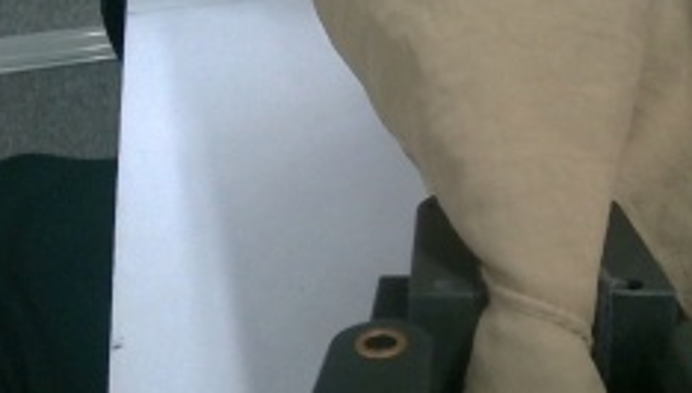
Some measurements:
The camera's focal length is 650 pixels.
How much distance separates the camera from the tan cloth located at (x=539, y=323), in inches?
Around 2.9 inches
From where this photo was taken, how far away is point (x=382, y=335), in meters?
Around 0.074 meters
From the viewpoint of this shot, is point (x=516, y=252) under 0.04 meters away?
No
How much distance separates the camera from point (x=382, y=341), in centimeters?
Around 7.4 centimeters
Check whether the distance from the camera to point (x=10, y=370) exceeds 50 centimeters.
No
